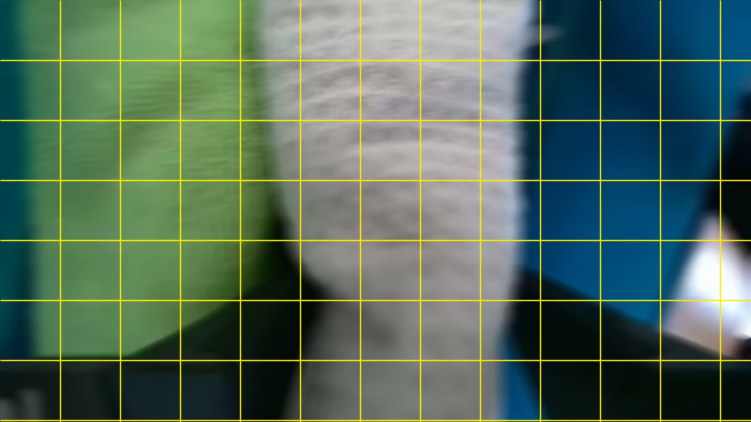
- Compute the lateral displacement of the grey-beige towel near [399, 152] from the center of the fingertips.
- 0.6cm left
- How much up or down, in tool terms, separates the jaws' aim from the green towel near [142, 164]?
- 3.5cm up
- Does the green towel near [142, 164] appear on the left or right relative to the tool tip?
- Left
